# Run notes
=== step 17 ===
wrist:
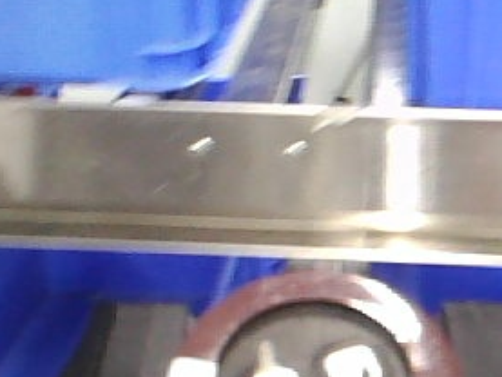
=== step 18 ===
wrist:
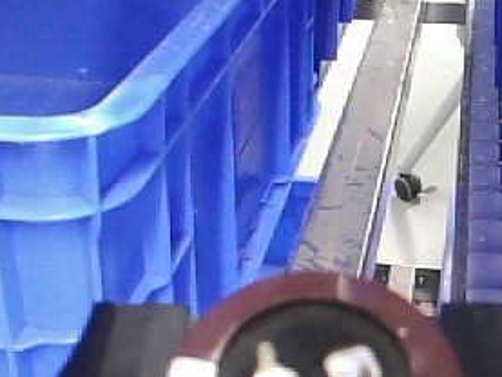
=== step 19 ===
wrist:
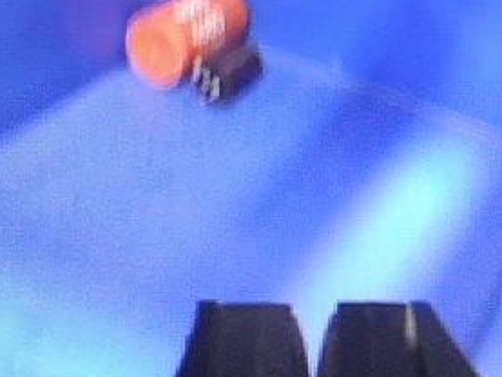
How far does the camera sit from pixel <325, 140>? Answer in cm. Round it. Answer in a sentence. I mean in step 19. I'd estimate 53cm.
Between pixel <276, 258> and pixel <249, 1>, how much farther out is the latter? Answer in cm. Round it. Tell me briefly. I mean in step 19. 15cm behind.
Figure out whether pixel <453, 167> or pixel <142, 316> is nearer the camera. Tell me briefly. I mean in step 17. Pixel <142, 316>, I think.
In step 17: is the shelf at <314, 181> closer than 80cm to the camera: yes
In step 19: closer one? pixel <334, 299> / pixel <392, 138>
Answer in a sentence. Pixel <334, 299> is in front.
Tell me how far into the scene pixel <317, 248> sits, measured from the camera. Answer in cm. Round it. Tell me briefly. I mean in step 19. 46cm.
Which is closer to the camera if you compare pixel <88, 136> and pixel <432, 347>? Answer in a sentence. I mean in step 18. Pixel <432, 347> is closer.
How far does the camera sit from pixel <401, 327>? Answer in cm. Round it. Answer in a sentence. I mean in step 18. Its depth is about 9cm.
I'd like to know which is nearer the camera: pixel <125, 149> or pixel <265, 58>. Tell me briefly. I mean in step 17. Looks like pixel <125, 149>.
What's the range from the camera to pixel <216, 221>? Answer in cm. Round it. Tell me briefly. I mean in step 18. Maybe 39cm.
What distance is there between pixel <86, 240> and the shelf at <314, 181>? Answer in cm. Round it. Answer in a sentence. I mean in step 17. I get 14cm.
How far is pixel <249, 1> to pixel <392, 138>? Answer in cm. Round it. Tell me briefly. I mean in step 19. Looks like 14cm.
